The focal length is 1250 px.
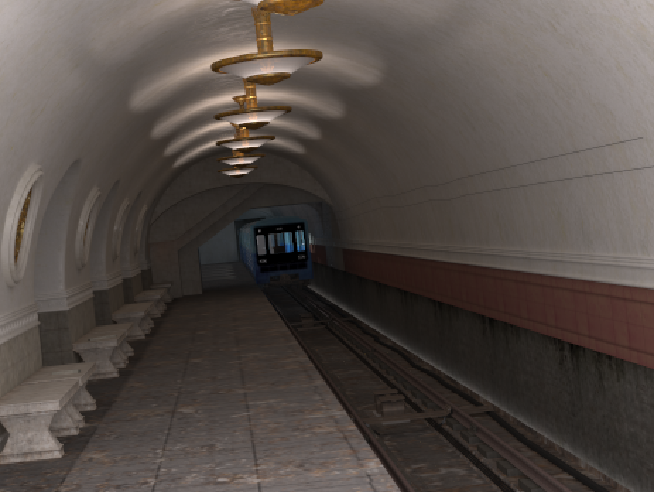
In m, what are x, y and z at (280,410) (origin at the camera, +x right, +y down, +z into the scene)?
(-0.46, 1.60, 12.23)

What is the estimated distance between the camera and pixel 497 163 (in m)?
14.5

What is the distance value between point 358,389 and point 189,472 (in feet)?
40.4

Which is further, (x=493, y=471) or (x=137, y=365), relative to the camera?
(x=137, y=365)

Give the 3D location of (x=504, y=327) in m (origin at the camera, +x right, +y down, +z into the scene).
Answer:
(2.30, 1.05, 16.51)

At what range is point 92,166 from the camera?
1659 centimetres

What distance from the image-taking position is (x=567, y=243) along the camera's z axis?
41.8 ft

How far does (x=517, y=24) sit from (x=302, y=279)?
36734 mm

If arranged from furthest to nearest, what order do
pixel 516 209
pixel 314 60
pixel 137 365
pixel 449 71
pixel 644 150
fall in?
pixel 137 365
pixel 516 209
pixel 449 71
pixel 314 60
pixel 644 150

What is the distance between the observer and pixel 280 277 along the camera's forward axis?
46.7m

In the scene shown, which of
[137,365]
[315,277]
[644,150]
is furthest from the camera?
[315,277]

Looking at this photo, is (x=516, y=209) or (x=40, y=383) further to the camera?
(x=516, y=209)

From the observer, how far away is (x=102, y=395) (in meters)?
14.8

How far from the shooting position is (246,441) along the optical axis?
34.9 feet

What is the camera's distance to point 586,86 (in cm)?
1021

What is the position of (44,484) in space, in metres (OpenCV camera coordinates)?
(-2.18, 1.84, 9.54)

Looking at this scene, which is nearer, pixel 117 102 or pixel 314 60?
pixel 314 60

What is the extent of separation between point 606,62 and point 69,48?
424cm

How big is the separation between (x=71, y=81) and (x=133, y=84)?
10.1ft

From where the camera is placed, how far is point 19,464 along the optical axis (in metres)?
10.5

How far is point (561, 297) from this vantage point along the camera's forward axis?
13.2 metres

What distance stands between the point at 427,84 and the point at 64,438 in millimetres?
5954

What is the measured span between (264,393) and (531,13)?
5.53 meters
